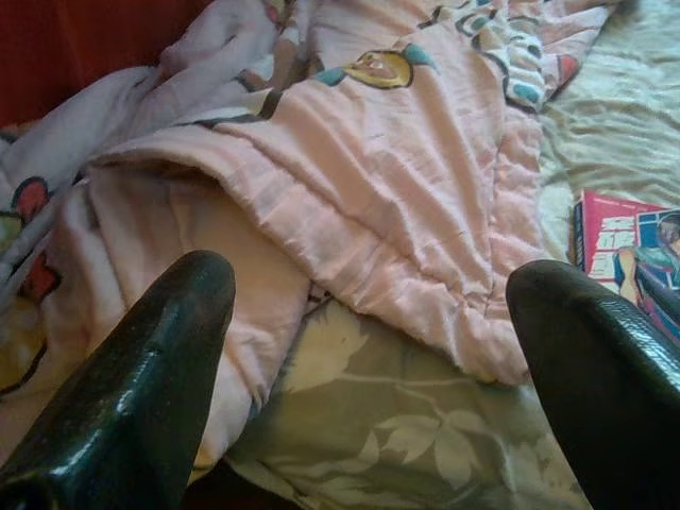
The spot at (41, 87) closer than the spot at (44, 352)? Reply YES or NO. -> NO
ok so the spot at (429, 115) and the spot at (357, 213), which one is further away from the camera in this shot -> the spot at (429, 115)
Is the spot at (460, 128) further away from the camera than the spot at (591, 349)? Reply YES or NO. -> YES
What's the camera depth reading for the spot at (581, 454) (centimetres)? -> approximately 7.6 centimetres
